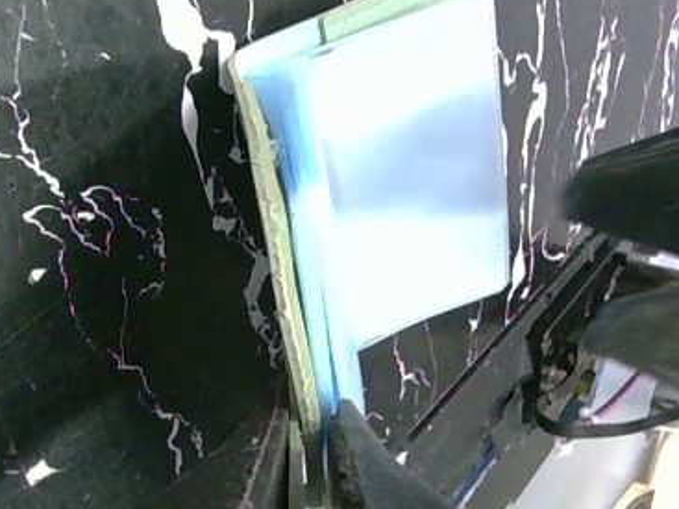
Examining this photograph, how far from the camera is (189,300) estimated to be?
0.570 feet

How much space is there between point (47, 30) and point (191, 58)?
35mm

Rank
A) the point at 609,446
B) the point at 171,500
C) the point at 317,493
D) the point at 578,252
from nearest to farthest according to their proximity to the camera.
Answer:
the point at 171,500
the point at 317,493
the point at 578,252
the point at 609,446

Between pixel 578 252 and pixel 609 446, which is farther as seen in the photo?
pixel 609 446

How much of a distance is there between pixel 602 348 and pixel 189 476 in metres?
0.083

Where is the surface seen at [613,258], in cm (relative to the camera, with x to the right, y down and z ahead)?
(16.7, 0.3, 44.8)

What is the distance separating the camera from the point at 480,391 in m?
0.345

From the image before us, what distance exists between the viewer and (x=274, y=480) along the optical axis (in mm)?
112

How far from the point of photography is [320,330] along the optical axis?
137 mm

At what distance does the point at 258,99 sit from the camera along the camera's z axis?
143 millimetres

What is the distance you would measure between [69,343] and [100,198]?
0.100ft

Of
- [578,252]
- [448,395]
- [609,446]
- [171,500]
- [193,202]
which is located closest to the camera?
[171,500]

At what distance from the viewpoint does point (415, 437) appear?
29.8 centimetres

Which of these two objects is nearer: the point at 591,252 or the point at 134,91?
the point at 134,91

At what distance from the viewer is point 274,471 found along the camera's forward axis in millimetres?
113

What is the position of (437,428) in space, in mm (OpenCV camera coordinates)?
(43, 76, 314)

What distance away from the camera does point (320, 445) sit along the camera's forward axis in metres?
0.135

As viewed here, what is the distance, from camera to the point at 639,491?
29.02 inches

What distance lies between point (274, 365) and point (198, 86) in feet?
0.270

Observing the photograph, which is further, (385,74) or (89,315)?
(385,74)

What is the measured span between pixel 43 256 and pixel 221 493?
71 millimetres

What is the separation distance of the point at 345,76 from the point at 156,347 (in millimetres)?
77

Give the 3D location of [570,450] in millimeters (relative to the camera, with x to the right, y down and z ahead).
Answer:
(163, 139, 506)
